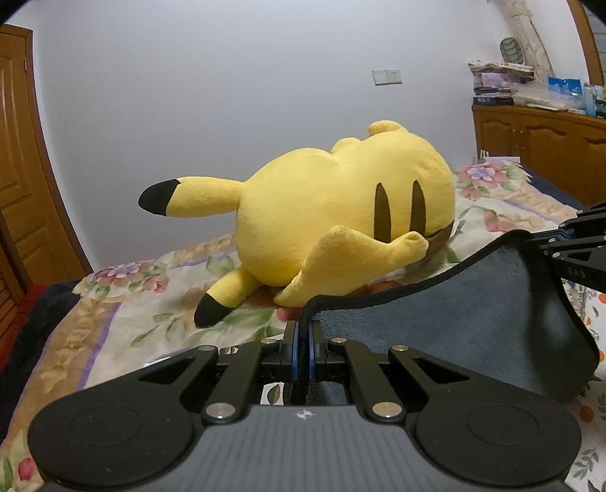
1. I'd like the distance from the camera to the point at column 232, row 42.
107.6 cm
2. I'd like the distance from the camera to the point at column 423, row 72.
127.2 cm
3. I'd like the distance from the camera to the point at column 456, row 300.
21.9 cm
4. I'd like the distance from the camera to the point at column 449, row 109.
139.0 cm
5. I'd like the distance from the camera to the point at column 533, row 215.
51.4 cm
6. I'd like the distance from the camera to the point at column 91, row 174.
121.1 cm
